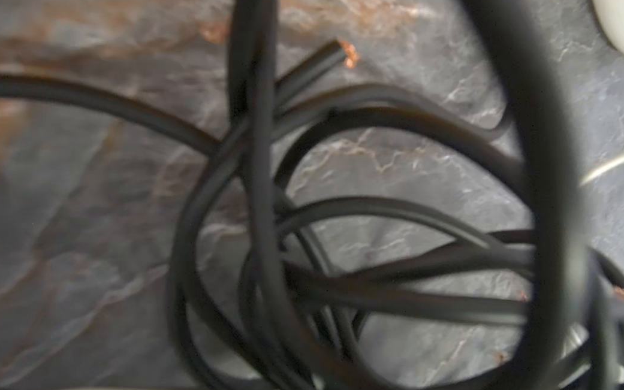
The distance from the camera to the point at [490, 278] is 127 mm.
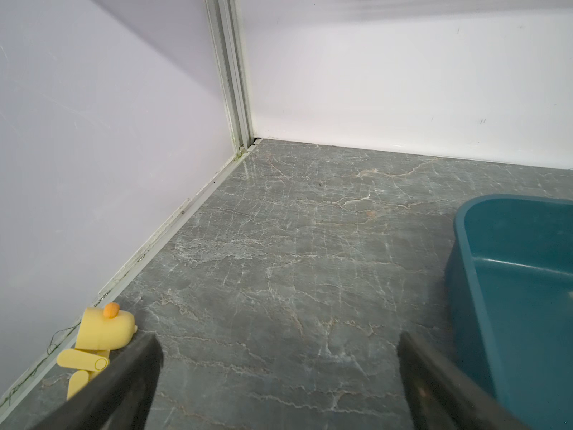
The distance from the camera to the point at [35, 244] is 213 mm.
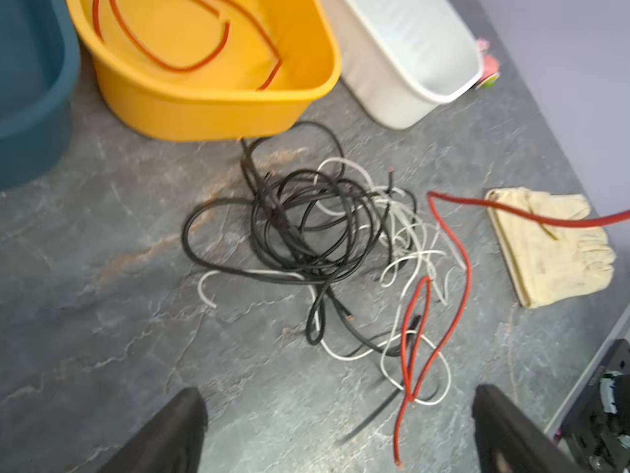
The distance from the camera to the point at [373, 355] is 252 mm.
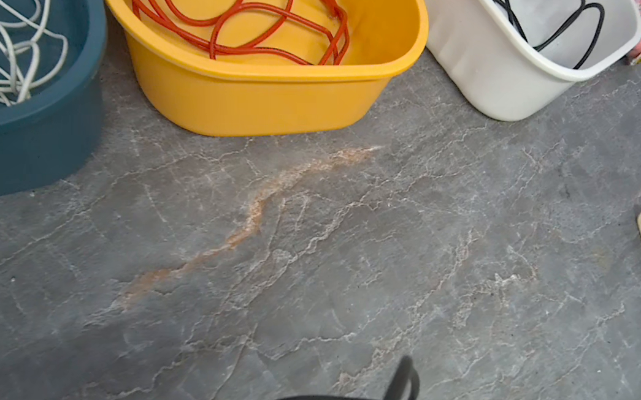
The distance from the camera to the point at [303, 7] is 310 mm.
